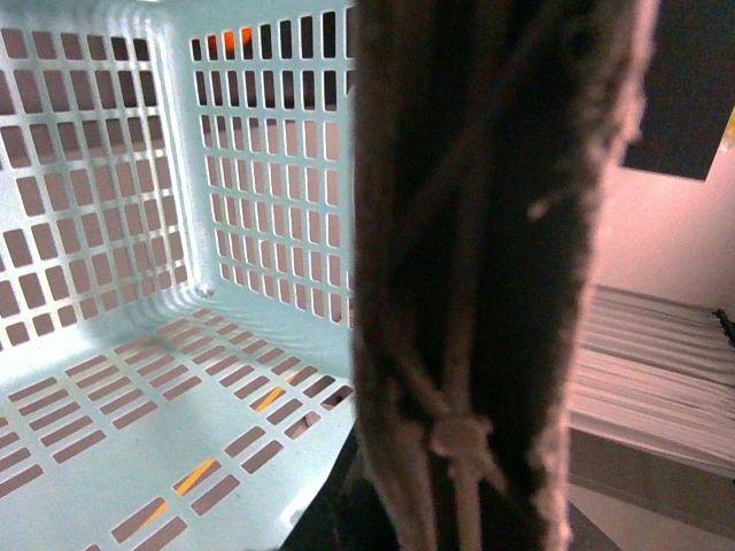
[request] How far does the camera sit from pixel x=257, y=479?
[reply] Roughly 22.2 centimeters from the viewpoint.
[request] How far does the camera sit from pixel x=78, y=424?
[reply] Roughly 25.0 centimeters from the viewpoint.
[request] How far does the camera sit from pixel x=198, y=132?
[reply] Roughly 32.1 centimeters from the viewpoint.
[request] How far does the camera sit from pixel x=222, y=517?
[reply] Roughly 24.1 centimeters from the viewpoint.
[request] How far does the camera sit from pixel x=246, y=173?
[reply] Roughly 31.3 centimeters from the viewpoint.
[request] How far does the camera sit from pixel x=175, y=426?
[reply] Roughly 24.7 centimeters from the viewpoint.
